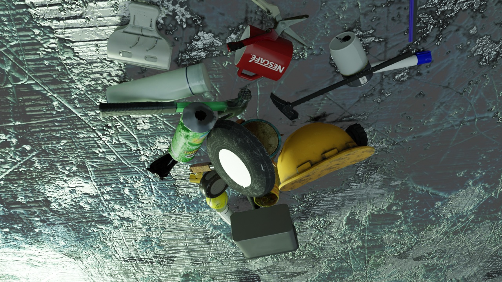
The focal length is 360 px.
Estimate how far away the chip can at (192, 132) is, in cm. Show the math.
Edge pixels: (206, 104), (172, 158)
Real span parallel to the image plane ≈ 14.7 cm
Span in pixels = √((206 - 172)² + (158 - 104)²) = 64 px
Depth = focal length × real span / span in pixels = 360 × 14.7 / 64 = 82.7 cm
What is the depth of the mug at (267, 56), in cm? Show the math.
Edge pixels: (235, 50), (286, 70)
Real span parallel to the image plane ≈ 11.5 cm
Span in pixels = √((286 - 235)² + (70 - 50)²) = 55 px
Depth = focal length × real span / span in pixels = 360 × 11.5 / 55 = 75.3 cm
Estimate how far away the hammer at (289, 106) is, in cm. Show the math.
Edge pixels: (270, 98), (412, 54)
Real span parallel to the image plane ≈ 32.7 cm
Span in pixels = √((412 - 270)² + (98 - 54)²) = 149 px
Depth = focal length × real span / span in pixels = 360 × 32.7 / 149 = 79.0 cm
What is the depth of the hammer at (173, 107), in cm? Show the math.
Edge pixels: (100, 115), (250, 99)
Real span parallel to the image plane ≈ 33.7 cm
Span in pixels = √((250 - 100)² + (115 - 99)²) = 151 px
Depth = focal length × real span / span in pixels = 360 × 33.7 / 151 = 80.3 cm
